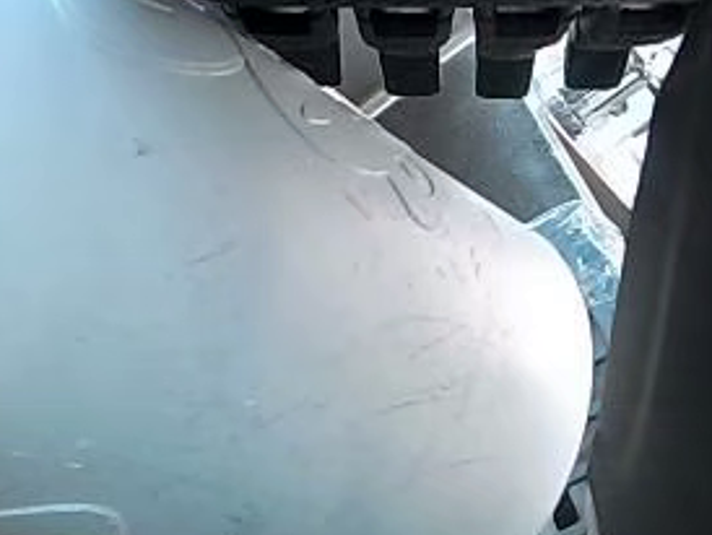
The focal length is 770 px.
Range to the surface at 102,429? Answer in a sentence.

In camera coordinates, the surface at 102,429 has a depth of 7.8 centimeters.

distance camera the cup seen at 97,310
Answer in a sentence.

The range from the camera to the cup seen at 97,310 is 7.3 centimeters.

Depth estimate for the surface at 110,445, please. Answer in a sentence.

The camera sees the surface at 110,445 at a depth of 7.9 centimeters.

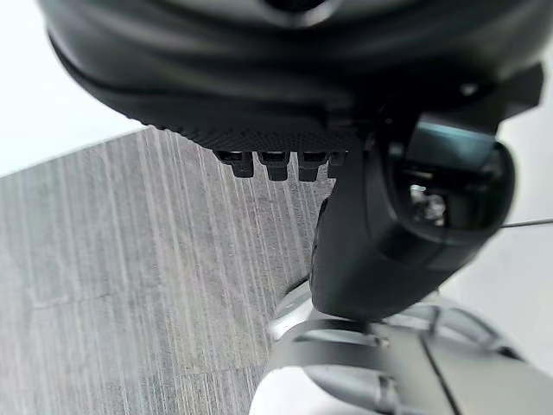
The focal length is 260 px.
Range to the floor seen at 130,277? Answer in a sentence.

In camera coordinates, the floor seen at 130,277 has a depth of 66.6 centimeters.

distance camera the surface at 22,36
Answer in a sentence.

The range from the camera to the surface at 22,36 is 38.0 centimeters.

Depth estimate for the surface at 321,279, please. Answer in a sentence.

The camera sees the surface at 321,279 at a depth of 9.1 centimeters.

